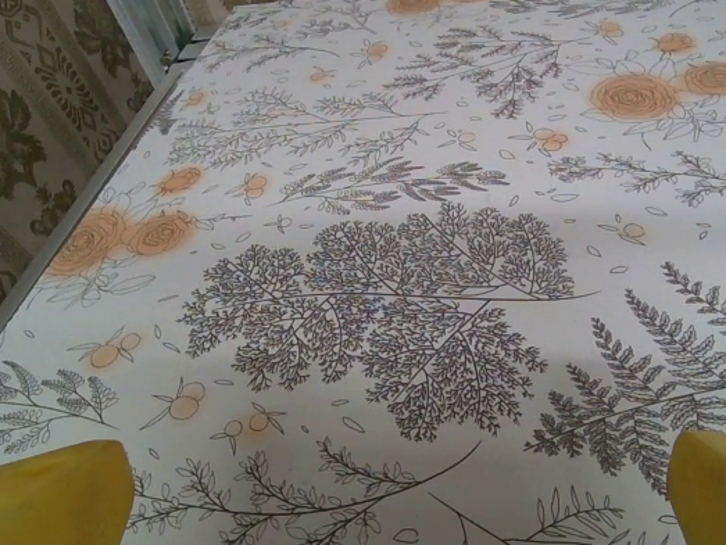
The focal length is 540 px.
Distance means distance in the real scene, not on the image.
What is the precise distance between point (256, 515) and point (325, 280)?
92 mm

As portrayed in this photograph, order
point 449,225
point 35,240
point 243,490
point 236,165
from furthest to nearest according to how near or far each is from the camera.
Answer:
point 35,240 → point 236,165 → point 449,225 → point 243,490

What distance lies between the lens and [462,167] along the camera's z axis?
0.828ft

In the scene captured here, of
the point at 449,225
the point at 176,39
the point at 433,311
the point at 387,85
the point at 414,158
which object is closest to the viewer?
the point at 433,311

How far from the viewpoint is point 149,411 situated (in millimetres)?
200

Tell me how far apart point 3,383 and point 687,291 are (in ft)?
0.871

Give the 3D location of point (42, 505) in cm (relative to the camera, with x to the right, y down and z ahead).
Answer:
(-4.3, 3.1, 7.5)

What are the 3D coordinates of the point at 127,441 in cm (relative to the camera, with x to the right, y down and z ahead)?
(-8.3, 5.9, 19.4)

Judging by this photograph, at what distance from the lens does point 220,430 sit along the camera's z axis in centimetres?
19.0

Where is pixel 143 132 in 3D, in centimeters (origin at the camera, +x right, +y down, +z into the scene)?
(-13.3, -8.5, 33.2)

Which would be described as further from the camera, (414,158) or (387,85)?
(387,85)

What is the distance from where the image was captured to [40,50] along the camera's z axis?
1.177 ft

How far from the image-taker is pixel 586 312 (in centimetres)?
18.9

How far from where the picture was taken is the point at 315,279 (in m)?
0.225

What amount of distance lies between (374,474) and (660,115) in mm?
210

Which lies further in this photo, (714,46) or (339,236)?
(714,46)

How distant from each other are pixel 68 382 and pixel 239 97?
19.6 centimetres

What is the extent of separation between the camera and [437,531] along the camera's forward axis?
0.154 metres

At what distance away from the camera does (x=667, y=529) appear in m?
0.142

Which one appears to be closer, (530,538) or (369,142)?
(530,538)

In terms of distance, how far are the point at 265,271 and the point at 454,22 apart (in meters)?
0.221

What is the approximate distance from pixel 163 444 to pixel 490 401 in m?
0.113

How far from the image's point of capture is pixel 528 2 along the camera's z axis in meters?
0.345
